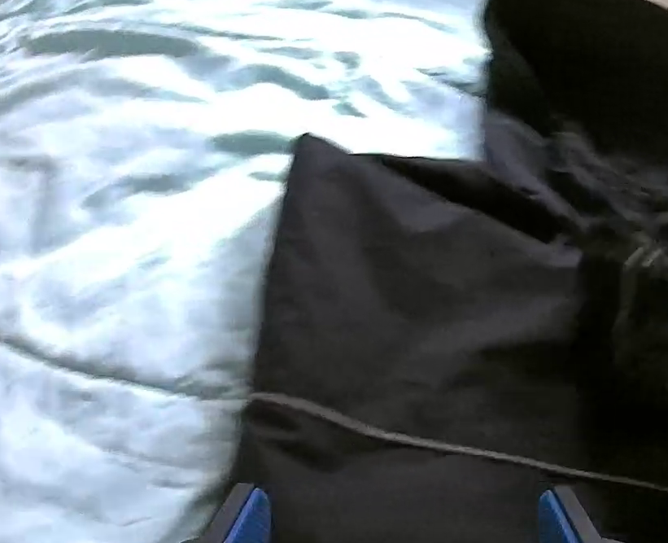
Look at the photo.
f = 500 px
(1) Quick one: depth of the pale blue bed @ (x=12, y=291)?
Solution: approx. 11.4 inches
(2) How far into the scene is the point at (x=562, y=382), counting from the camera?
Solution: approx. 9.7 inches
(3) Along the viewing direction, how far away is the black hooded jacket @ (x=420, y=309)?
Solution: approx. 11.1 inches
(4) Need to know if the point at (x=449, y=320) is further from the camera than the point at (x=399, y=484).
Solution: yes
(5) Calculate the distance from the pale blue bed @ (x=12, y=291) to the black hooded jacket @ (x=420, y=309).
Solution: approx. 10.5 inches
